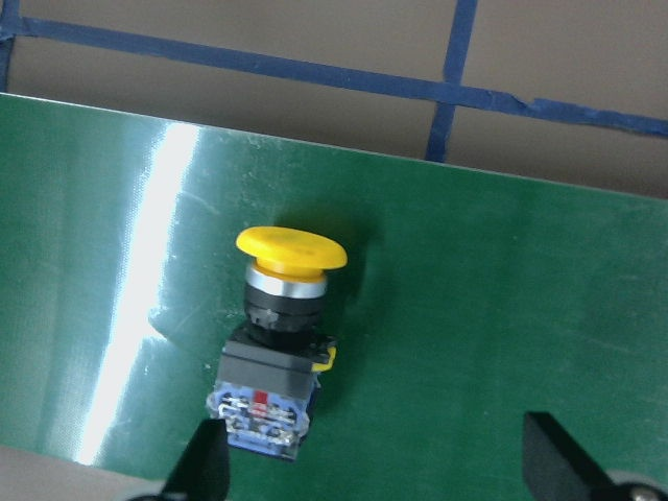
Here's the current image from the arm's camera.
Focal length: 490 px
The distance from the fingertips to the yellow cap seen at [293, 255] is 6 centimetres.
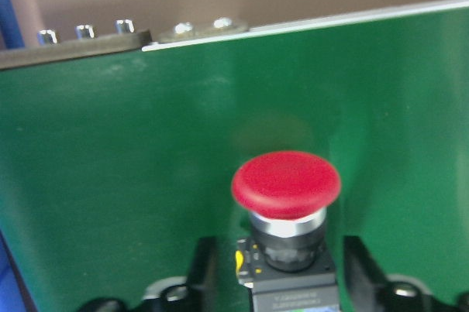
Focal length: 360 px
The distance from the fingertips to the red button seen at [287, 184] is 5 centimetres.
